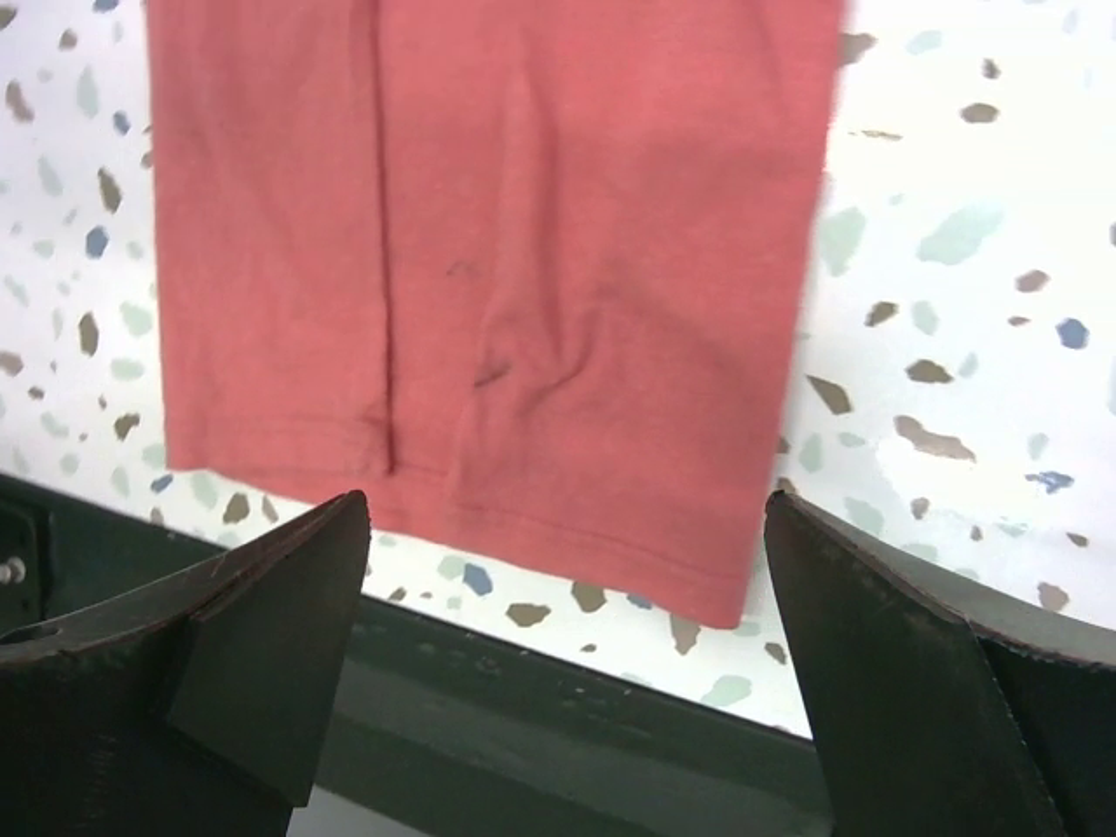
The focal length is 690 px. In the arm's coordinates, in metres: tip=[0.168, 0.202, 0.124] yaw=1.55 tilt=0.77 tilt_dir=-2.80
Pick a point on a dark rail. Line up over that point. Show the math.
Dark rail: pixel (525, 752)
Where the gripper would land: (667, 429)
Offset right in the picture ≈ -0.060 m
Offset up in the picture ≈ -0.148 m
Picture right, in the arm's axes = (cos(yaw), sin(yaw)) = (cos(1.55), sin(1.55)) = (0.021, 1.000)
Picture up, in the arm's axes = (-sin(yaw), cos(yaw)) = (-1.000, 0.021)
Move = offset right × picture right + offset up × picture up = -0.060 × (0.021, 1.000) + (-0.148) × (-1.000, 0.021) = (0.147, -0.063) m
Target = tip + move = (0.168, 0.202) + (0.147, -0.063) = (0.315, 0.139) m
Length of the move = √(0.147² + (-0.063)²) = 0.160 m
Already lined up (within 0.02 m)? 0.160 ≥ 0.02, so no
